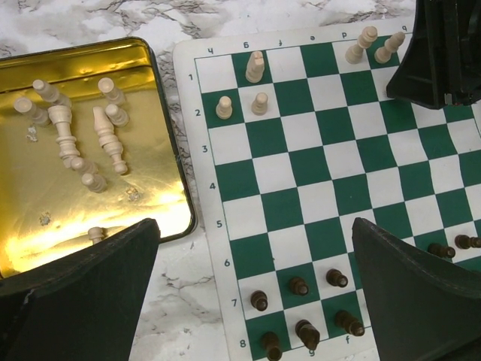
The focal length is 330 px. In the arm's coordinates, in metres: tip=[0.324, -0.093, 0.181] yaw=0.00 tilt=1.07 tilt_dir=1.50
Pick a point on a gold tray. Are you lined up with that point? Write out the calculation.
Gold tray: at (25, 210)
Where the gripper would land if lowered vertically: (236, 237)
Gap right in the image ≈ -0.185 m
Gap up in the image ≈ 0.021 m
Image right, in the arm's axes = (cos(yaw), sin(yaw)) = (cos(0.00), sin(0.00)) = (1.000, 0.000)
Image up, in the arm's axes = (-sin(yaw), cos(yaw)) = (0.000, 1.000)
Move = gap right × image right + gap up × image up = -0.185 × (1.000, 0.000) + 0.021 × (0.000, 1.000) = (-0.185, 0.021) m
Target = tip + move = (0.324, -0.093) + (-0.185, 0.021) = (0.139, -0.072) m
Length of the move = √((-0.185)² + 0.021²) = 0.186 m
Lined up (within 0.02 m)? 0.186 ≥ 0.02, so no
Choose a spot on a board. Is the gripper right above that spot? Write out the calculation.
Board: at (348, 154)
Where the gripper would land if lowered vertically: (236, 237)
Gap right in the image ≈ 0.113 m
Gap up in the image ≈ 0.085 m
Image right, in the arm's axes = (cos(yaw), sin(yaw)) = (cos(0.00), sin(0.00)) = (1.000, 0.000)
Image up, in the arm's axes = (-sin(yaw), cos(yaw)) = (0.000, 1.000)
Move = gap right × image right + gap up × image up = 0.113 × (1.000, 0.000) + 0.085 × (0.000, 1.000) = (0.113, 0.085) m
Target = tip + move = (0.324, -0.093) + (0.113, 0.085) = (0.437, -0.008) m
Length of the move = √(0.113² + 0.085²) = 0.141 m
Lined up (within 0.02 m)? 0.141 ≥ 0.02, so no
